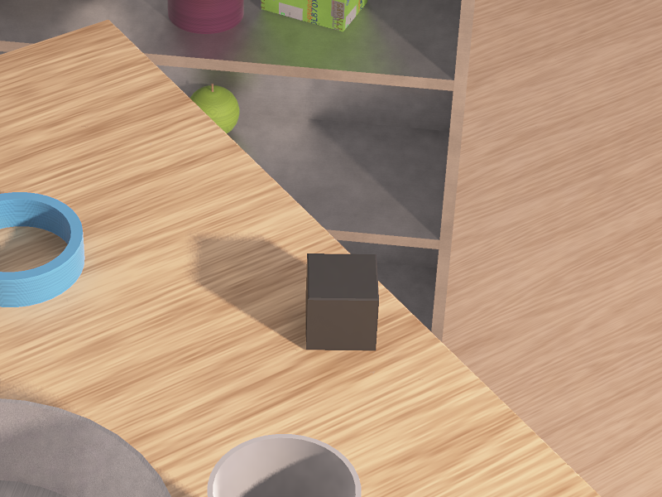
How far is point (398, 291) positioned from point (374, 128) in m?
0.223

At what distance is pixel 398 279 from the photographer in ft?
7.683

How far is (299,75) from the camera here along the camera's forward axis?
1.946m

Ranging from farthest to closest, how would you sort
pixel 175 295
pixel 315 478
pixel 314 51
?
pixel 314 51 → pixel 175 295 → pixel 315 478

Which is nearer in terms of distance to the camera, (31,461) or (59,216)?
(31,461)

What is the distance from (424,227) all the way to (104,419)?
3.185ft

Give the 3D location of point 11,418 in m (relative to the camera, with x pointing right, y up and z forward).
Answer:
(-0.188, -0.100, 1.100)

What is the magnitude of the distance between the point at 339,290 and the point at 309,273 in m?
0.024

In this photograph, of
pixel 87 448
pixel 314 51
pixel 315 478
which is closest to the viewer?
pixel 315 478

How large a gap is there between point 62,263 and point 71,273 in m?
0.016

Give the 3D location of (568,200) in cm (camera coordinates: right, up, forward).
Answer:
(31.8, 6.5, 249.7)

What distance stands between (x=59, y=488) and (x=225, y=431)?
111 mm

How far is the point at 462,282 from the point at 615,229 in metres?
0.235

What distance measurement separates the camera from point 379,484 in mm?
1119

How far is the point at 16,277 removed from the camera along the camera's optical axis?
1.215 m

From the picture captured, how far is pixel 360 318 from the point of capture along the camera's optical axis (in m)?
1.188

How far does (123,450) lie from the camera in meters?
1.075

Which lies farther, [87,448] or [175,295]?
[175,295]

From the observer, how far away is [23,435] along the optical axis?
110.1 cm

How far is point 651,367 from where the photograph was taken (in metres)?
2.254

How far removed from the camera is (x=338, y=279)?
1.192 m

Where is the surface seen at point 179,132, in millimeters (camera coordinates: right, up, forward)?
(-112, 86, 1381)
